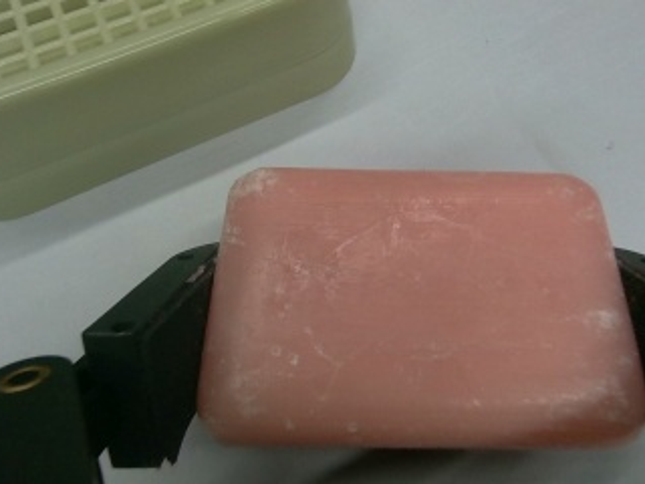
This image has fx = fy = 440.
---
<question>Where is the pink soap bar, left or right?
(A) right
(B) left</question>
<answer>(A)</answer>
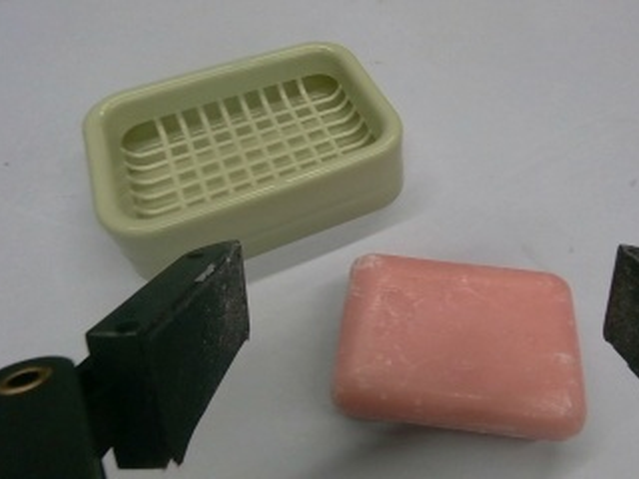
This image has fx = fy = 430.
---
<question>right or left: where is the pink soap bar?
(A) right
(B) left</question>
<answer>(A)</answer>
